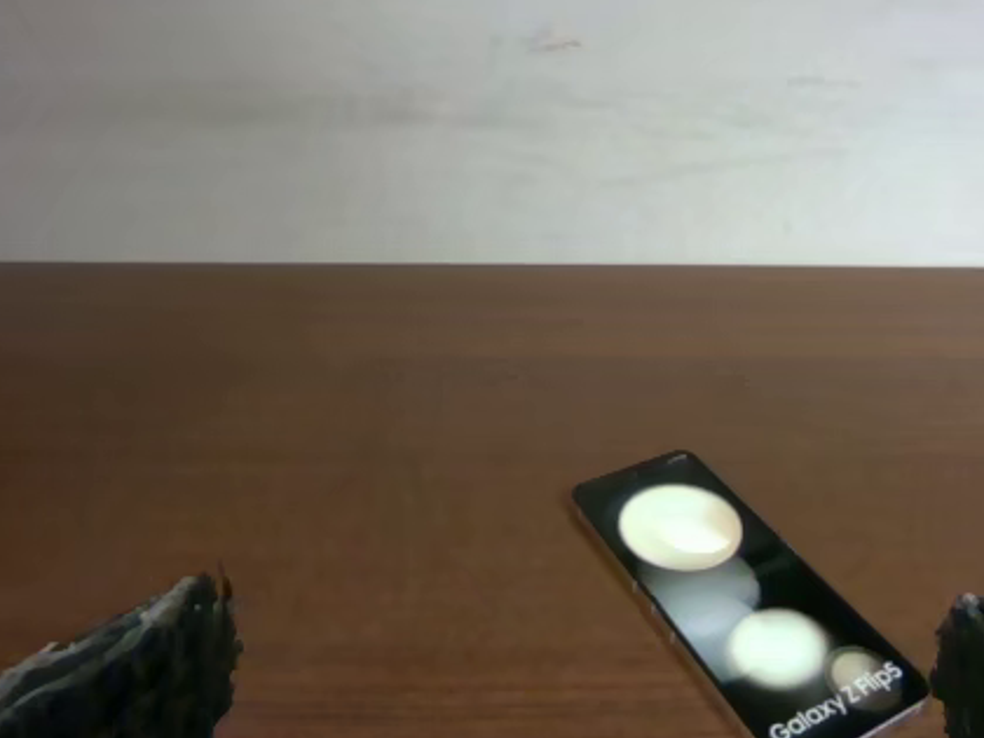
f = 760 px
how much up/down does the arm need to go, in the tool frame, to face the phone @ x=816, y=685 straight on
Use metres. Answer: down by 0.160 meters
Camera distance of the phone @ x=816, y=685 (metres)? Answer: 0.282 meters
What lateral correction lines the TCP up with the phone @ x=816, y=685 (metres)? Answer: right by 0.081 meters
